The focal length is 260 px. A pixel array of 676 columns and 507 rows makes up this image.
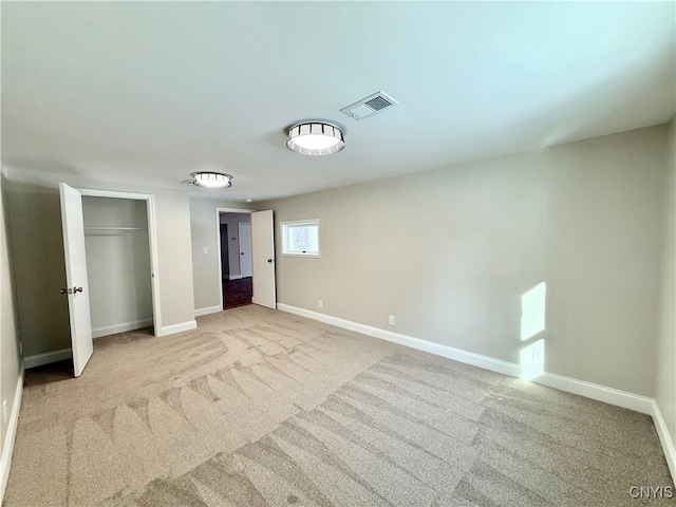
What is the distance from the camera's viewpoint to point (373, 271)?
388 centimetres

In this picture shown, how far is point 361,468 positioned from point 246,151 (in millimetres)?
2629

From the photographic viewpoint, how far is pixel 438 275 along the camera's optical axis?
3230mm

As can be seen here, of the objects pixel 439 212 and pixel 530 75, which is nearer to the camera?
pixel 530 75

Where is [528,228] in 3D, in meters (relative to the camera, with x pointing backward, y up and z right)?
(-2.61, 0.25, 1.89)

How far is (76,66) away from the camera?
1.24 metres

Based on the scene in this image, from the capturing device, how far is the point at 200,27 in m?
1.04

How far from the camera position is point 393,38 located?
111 cm

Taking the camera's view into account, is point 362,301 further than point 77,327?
Yes

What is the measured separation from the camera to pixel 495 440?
1.90m

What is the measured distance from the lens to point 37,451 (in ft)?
5.98

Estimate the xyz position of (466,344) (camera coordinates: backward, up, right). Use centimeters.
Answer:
(-306, -106, 149)

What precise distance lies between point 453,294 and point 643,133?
2048mm

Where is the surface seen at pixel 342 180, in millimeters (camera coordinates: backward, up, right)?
(-3699, 1030, 67)

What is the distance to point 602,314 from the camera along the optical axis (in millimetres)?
2275

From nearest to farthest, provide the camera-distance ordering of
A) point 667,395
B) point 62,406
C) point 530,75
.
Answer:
point 530,75
point 667,395
point 62,406

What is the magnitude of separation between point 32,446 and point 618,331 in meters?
4.59

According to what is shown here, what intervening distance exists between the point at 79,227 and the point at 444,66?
4.01 m

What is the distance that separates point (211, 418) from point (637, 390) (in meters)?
3.48

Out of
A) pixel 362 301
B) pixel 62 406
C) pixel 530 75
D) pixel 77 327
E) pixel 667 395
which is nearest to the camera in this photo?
pixel 530 75

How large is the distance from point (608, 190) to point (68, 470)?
4460mm

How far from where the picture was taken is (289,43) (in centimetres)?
113

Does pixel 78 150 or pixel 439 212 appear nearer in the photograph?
pixel 78 150
